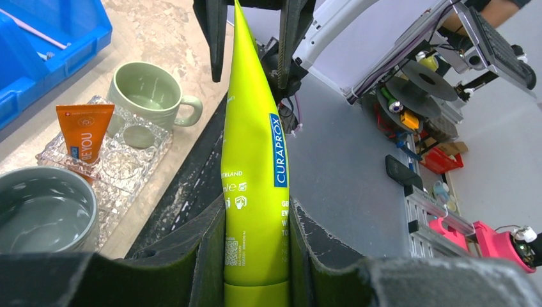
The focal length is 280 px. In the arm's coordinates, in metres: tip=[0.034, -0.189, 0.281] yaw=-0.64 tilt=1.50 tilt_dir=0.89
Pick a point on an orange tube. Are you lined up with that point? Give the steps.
Orange tube: at (83, 131)
Where the gripper would land if lowered straight down: (154, 292)
Error right in the image ≈ -0.122 m
Error up in the image ≈ 0.112 m
Image right, in the arm's axes = (cos(yaw), sin(yaw)) = (cos(-0.64), sin(-0.64)) = (0.802, -0.597)
Image up, in the arm's axes = (-sin(yaw), cos(yaw)) = (0.597, 0.802)
Move = error right × image right + error up × image up = -0.122 × (0.802, -0.597) + 0.112 × (0.597, 0.802) = (-0.031, 0.163) m
Target = tip + move = (0.034, -0.189) + (-0.031, 0.163) = (0.003, -0.026) m
Length of the move = √((-0.031)² + 0.163²) = 0.166 m
Lined up (within 0.02 m)? 0.166 ≥ 0.02, so no
